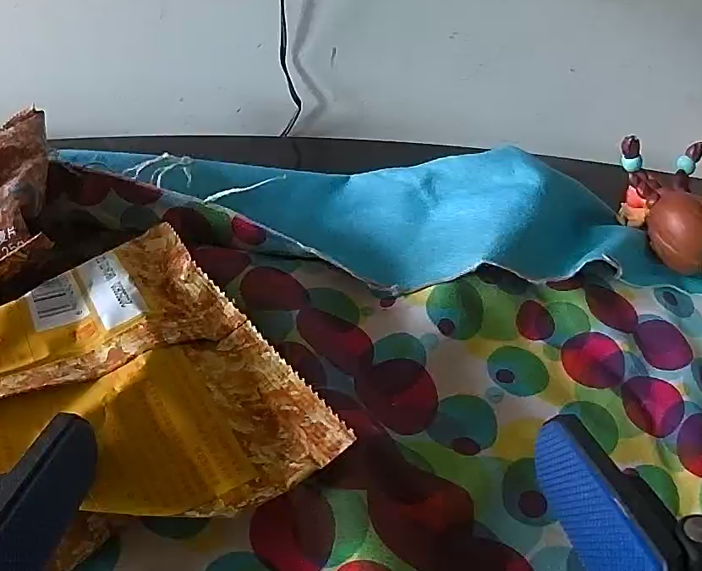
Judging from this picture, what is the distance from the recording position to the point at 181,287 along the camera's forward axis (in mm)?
153

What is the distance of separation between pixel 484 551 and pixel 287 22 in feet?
0.88

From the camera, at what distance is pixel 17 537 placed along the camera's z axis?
0.07 m

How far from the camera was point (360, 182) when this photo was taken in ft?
0.81

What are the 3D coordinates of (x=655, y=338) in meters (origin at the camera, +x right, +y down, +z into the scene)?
(0.129, 0.023, 0.193)

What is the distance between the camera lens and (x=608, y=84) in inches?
10.98

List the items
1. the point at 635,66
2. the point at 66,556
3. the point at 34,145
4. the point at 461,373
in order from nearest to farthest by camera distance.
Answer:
the point at 66,556, the point at 461,373, the point at 34,145, the point at 635,66

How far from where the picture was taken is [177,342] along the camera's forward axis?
13.4 centimetres

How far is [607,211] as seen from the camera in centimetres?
24.4

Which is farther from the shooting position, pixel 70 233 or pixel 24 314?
pixel 70 233

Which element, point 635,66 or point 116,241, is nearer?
point 116,241

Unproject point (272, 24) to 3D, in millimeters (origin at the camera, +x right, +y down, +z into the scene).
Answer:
(-42, -145, 262)

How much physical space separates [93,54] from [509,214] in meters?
0.26

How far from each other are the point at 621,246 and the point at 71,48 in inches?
12.67

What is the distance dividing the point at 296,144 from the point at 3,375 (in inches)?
8.83

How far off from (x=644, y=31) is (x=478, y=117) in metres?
0.12

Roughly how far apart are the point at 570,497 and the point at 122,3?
31.1 centimetres

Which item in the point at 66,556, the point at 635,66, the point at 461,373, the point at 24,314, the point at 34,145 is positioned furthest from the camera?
the point at 635,66

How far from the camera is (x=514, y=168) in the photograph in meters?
0.22

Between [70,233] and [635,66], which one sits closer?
[70,233]

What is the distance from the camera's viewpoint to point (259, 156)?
0.29 meters

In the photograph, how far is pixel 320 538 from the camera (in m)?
0.13

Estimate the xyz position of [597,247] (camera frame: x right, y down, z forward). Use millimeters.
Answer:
(107, -16, 207)
